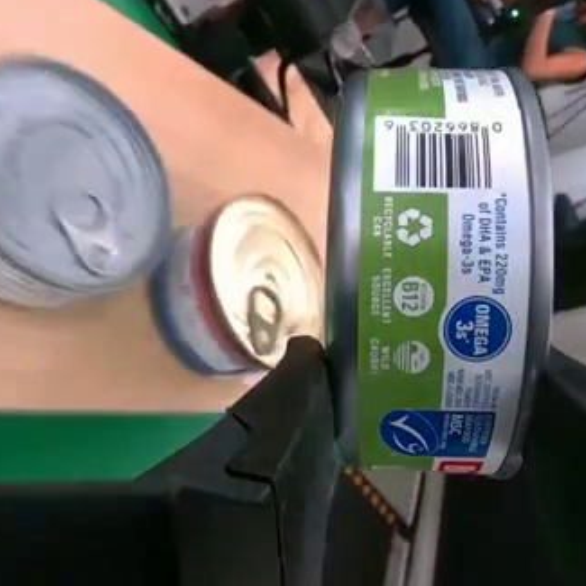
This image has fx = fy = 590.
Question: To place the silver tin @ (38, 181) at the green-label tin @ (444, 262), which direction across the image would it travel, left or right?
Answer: Right

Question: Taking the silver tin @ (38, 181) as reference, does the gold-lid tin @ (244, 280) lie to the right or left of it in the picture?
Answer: Right

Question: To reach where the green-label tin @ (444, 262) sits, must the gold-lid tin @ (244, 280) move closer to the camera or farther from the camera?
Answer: Closer

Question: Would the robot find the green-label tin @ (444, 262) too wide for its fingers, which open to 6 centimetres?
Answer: No

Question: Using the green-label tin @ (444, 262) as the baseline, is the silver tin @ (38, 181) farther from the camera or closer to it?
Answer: Farther

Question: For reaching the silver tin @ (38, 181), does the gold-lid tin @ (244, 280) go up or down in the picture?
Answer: Up

